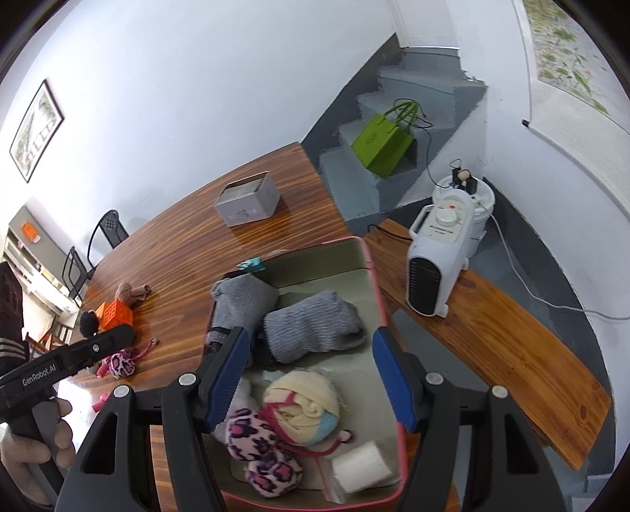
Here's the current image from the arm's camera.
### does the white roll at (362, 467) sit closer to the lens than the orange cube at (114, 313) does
Yes

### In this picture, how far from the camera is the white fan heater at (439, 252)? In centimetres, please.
37.6 centimetres

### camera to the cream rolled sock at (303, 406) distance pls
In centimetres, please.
16.7 centimetres

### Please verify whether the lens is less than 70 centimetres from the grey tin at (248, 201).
Yes

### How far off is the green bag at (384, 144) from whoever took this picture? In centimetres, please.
89.8 centimetres

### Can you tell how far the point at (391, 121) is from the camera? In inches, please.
36.2 inches

